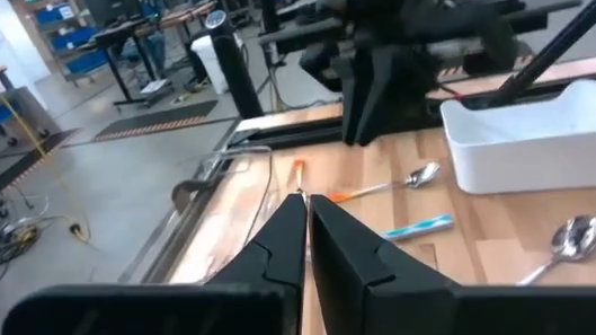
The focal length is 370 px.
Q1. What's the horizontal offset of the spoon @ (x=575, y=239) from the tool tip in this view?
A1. right by 292 mm

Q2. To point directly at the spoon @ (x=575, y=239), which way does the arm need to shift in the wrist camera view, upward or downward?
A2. down

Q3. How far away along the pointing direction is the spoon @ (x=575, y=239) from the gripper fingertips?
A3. around 214 mm

